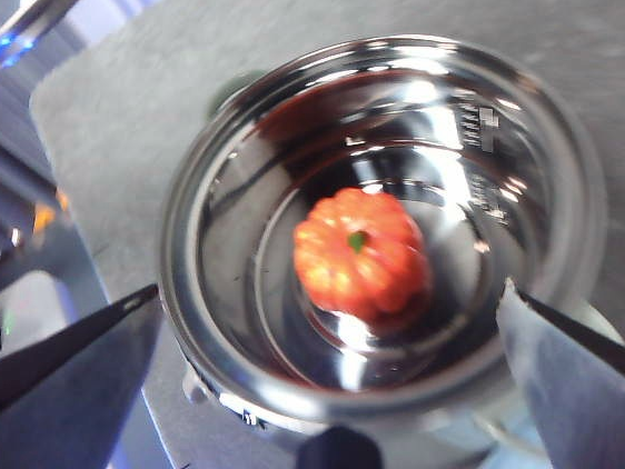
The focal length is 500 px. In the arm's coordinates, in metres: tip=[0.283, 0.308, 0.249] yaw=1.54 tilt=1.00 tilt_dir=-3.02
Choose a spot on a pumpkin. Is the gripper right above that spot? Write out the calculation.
Pumpkin: pixel (359, 249)
Spot straight below the gripper: (381, 396)
Offset right in the image ≈ -0.011 m
Offset up in the image ≈ 0.085 m
Image right, in the arm's axes = (cos(yaw), sin(yaw)) = (cos(1.54), sin(1.54)) = (0.031, 1.000)
Image up, in the arm's axes = (-sin(yaw), cos(yaw)) = (-1.000, 0.031)
Move = offset right × image right + offset up × image up = -0.011 × (0.031, 1.000) + 0.085 × (-1.000, 0.031) = (-0.085, -0.008) m
New position = tip + move = (0.283, 0.308) + (-0.085, -0.008) = (0.198, 0.300) m
Distance to move = √((-0.085)² + (-0.008)²) = 0.085 m
Lined up (within 0.02 m)? 0.085 ≥ 0.02, so no
